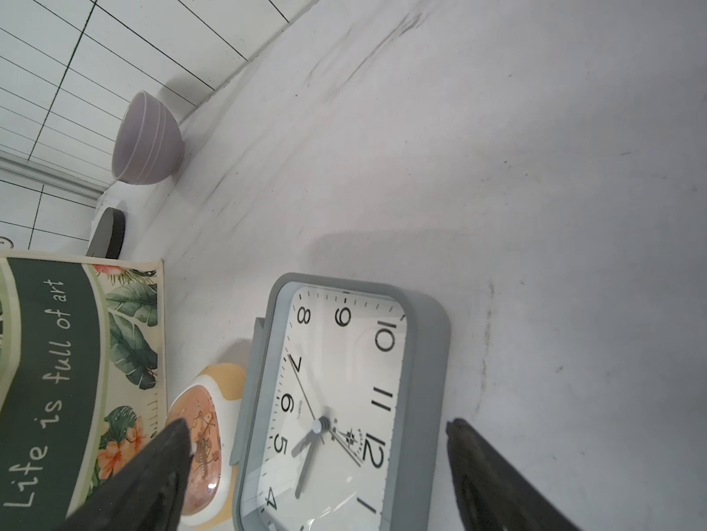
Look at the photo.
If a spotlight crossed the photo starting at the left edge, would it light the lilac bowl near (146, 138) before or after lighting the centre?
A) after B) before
B
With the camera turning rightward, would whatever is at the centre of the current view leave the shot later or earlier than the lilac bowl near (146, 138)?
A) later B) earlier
A
